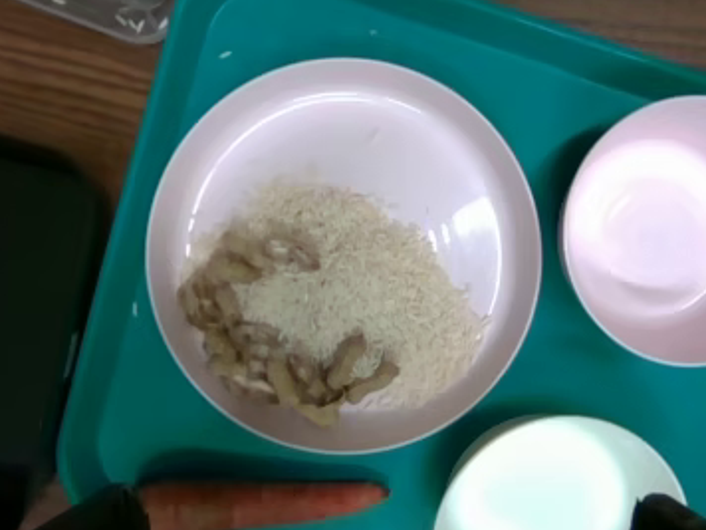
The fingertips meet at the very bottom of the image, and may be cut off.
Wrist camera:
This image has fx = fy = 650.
Is the tool tip left of the white bowl at (x=695, y=213)? Write 1 for yes and 0 for no.
1
What's the camera's distance to the teal tray at (x=284, y=2)? Reply in plain English.
It's roughly 31.2 cm from the lens.
Does the end effector need a leftward or rightward shift to align with the teal tray at (x=284, y=2)? Reply in plain English.
It's left for the teal tray at (x=284, y=2).
